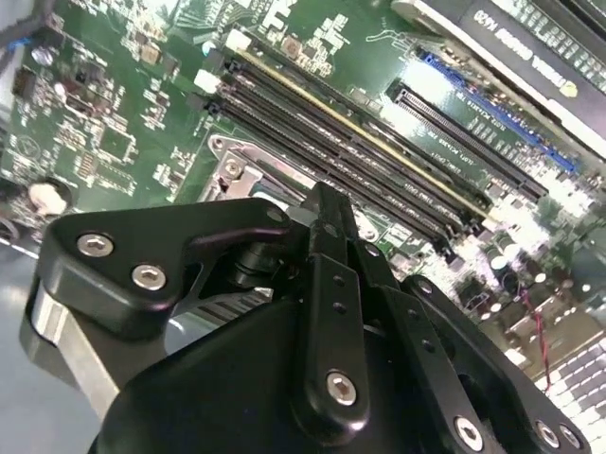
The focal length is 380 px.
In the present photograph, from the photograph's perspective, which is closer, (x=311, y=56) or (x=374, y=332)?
(x=374, y=332)

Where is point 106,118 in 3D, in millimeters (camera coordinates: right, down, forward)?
(-98, -54, 187)

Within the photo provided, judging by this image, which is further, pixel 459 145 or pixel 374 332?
pixel 459 145

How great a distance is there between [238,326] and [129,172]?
0.156 m

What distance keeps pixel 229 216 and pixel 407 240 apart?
0.136 meters

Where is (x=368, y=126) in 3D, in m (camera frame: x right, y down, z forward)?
(0.031, -0.046, 0.175)

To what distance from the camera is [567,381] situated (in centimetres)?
21.9

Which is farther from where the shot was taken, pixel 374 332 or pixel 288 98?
pixel 288 98

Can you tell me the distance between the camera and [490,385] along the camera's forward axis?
0.303ft

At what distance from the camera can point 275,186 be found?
194 mm

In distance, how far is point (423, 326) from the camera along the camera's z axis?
89 millimetres

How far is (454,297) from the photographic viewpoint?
0.228 m

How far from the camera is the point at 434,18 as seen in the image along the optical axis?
9.6cm

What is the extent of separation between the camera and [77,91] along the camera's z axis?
0.566 ft

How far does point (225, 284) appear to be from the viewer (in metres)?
0.106

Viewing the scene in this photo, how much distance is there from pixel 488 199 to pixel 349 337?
0.458 feet

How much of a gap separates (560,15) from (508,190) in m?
0.079

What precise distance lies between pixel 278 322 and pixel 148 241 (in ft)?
0.107

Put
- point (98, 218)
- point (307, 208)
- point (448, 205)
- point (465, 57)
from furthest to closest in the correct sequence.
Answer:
point (448, 205), point (307, 208), point (465, 57), point (98, 218)

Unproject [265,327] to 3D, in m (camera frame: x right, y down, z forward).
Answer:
(-0.007, 0.021, 0.078)

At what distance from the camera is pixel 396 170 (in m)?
0.186

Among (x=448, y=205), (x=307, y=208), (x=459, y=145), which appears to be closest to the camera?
(x=307, y=208)

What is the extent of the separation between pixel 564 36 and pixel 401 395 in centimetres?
16.3
